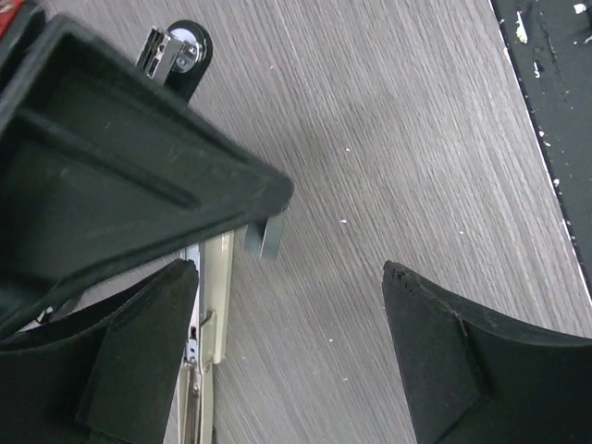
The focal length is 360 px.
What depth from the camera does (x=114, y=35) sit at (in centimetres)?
27.1

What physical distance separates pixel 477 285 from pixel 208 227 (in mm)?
204

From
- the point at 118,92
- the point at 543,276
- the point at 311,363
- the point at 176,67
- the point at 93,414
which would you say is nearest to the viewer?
the point at 93,414

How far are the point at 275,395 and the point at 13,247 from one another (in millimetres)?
266

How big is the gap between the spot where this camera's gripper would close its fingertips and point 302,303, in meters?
0.138

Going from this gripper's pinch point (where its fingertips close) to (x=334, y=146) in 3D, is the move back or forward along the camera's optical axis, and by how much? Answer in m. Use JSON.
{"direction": "forward", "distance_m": 0.098}

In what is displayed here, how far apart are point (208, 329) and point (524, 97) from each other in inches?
10.58

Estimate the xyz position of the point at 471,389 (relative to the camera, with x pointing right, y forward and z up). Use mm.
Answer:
(37, 75, -35)

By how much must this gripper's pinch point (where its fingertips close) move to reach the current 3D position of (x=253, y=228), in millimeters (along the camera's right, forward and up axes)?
(-14, 0, 16)

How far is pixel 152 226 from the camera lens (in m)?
0.101

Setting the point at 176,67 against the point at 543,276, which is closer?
the point at 543,276

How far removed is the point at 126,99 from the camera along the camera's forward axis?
0.095m

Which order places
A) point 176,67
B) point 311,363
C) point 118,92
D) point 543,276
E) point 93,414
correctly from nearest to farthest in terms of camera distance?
point 93,414 → point 118,92 → point 543,276 → point 176,67 → point 311,363

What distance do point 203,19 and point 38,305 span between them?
23.5 cm

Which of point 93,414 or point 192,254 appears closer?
point 93,414

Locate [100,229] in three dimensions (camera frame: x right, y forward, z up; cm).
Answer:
(-5.1, 9.4, -0.2)

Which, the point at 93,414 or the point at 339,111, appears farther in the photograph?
the point at 339,111

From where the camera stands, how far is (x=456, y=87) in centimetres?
22.1

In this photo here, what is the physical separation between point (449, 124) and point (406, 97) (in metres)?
0.031

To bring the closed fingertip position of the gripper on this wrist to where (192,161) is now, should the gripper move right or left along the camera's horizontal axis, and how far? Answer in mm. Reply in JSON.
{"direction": "left", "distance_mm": 27}

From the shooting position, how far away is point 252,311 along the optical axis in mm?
293

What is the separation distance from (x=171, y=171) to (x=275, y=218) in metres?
0.048

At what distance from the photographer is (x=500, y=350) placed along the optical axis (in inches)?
2.55

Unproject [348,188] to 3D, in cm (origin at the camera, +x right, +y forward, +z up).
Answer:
(3.5, 25.1, 2.5)

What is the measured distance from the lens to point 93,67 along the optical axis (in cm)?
8.7

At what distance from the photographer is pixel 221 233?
11.2cm

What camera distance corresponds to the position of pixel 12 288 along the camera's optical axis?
79 mm
